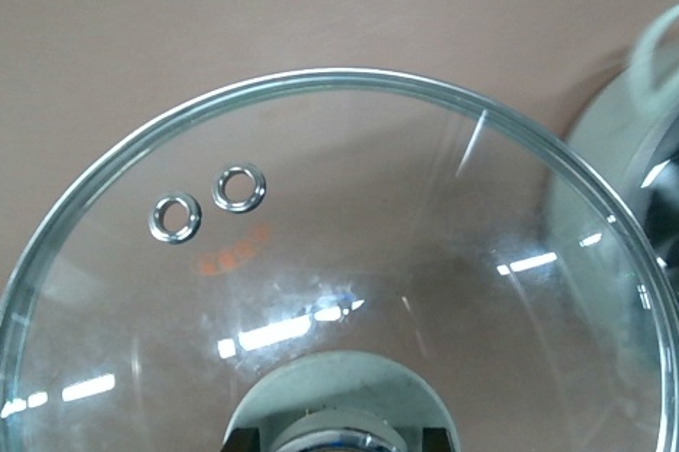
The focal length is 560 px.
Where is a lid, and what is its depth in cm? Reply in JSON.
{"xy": [107, 373], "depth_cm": 21.5}
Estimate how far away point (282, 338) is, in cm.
22.0
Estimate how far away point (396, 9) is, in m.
0.402
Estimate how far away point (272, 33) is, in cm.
40.6
